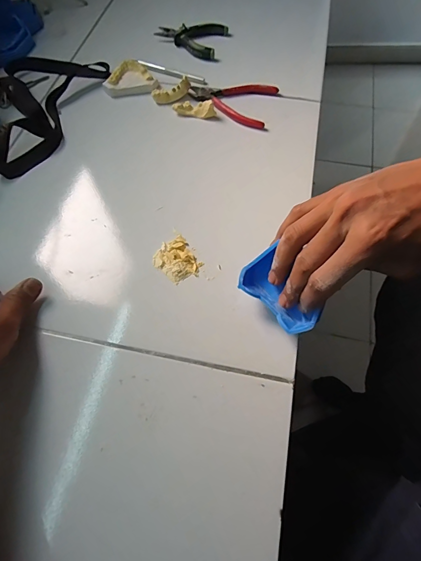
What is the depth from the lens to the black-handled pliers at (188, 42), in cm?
55.4
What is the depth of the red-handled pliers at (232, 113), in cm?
48.2
